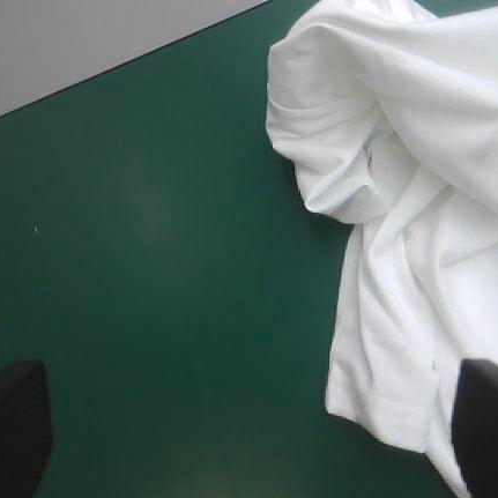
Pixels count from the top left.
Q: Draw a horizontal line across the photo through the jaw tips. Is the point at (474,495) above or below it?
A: below
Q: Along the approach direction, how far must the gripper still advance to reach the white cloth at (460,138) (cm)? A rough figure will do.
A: approximately 23 cm
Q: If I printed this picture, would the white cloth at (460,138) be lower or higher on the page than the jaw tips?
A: higher
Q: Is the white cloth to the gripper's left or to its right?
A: right
